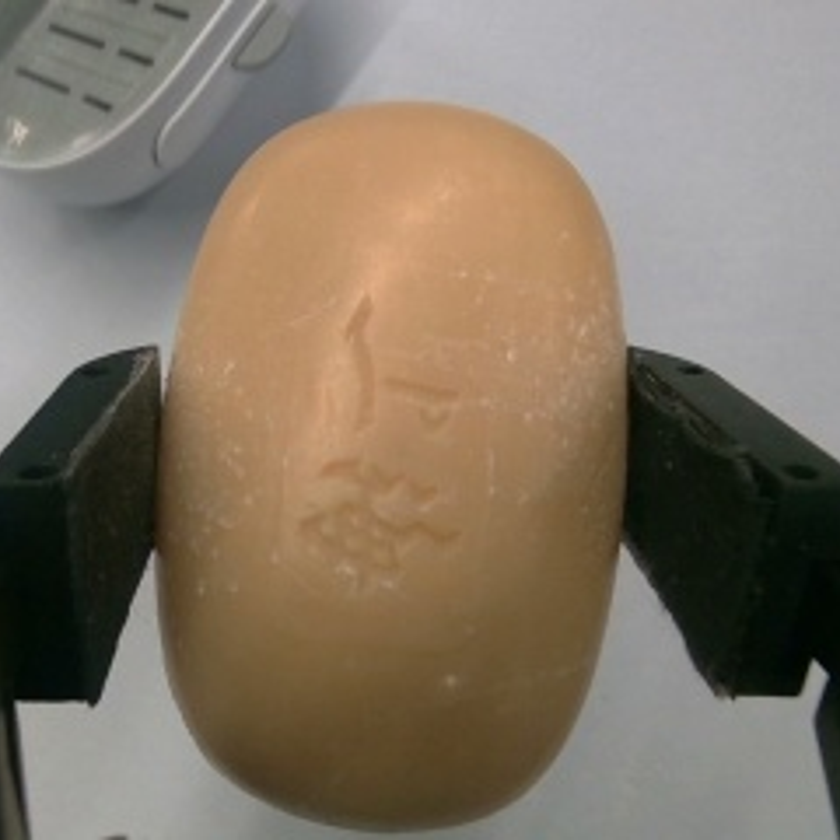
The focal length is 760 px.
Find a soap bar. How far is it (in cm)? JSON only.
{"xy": [390, 502], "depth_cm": 8.0}
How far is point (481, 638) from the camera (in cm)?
8.0
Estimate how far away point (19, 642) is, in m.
0.08
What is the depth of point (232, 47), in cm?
20.0
